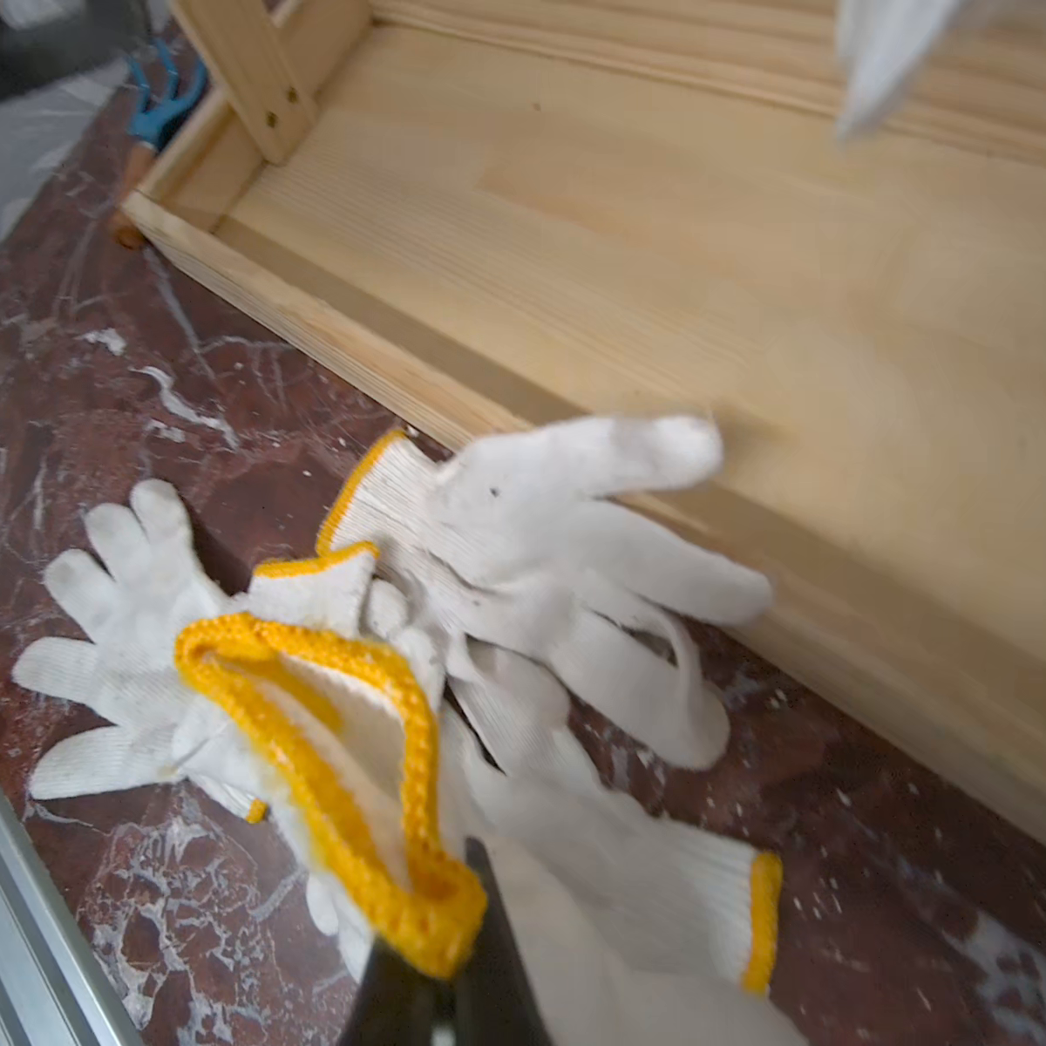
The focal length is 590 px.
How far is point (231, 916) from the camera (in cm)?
26.6
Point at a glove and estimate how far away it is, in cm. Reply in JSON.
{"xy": [523, 564], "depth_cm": 24.1}
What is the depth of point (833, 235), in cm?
26.0
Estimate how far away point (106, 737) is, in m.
0.314
